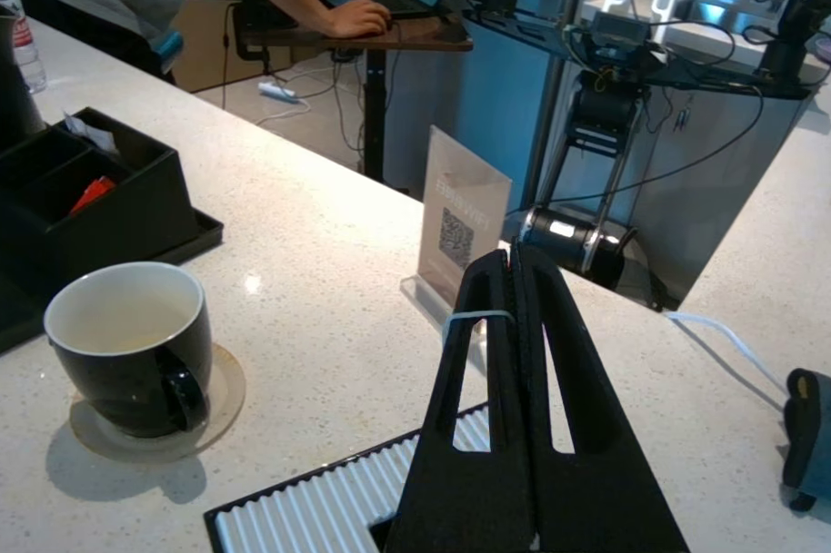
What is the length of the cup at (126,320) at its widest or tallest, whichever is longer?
118 mm, roughly.
